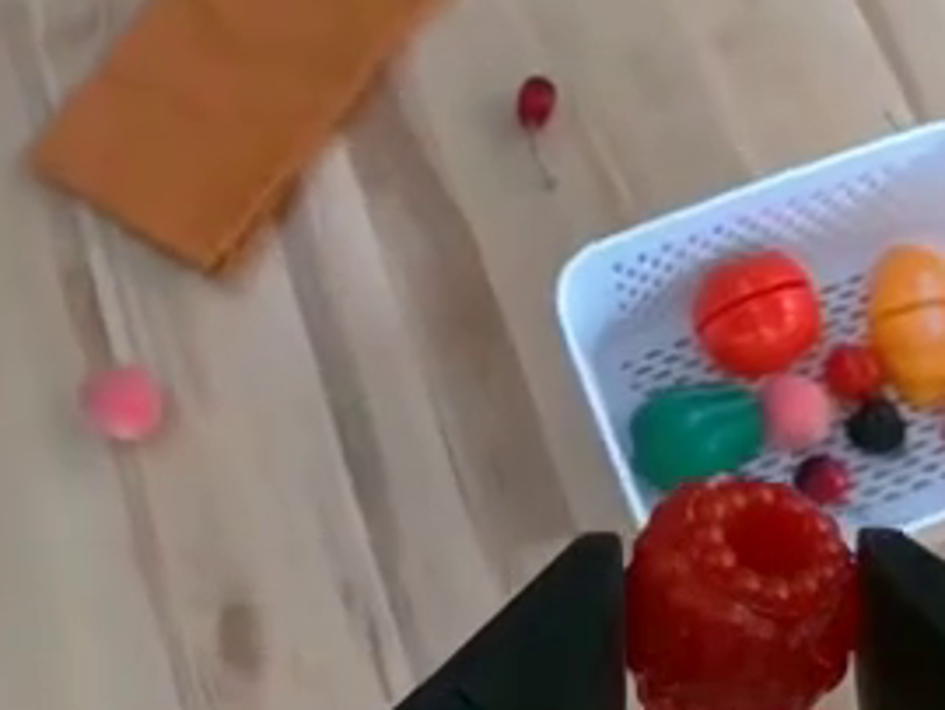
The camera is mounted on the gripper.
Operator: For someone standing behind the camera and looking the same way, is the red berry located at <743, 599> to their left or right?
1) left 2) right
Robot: 2
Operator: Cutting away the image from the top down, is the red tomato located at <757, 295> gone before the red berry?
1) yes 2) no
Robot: 1
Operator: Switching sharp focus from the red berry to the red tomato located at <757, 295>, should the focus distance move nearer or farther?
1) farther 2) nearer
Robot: 1
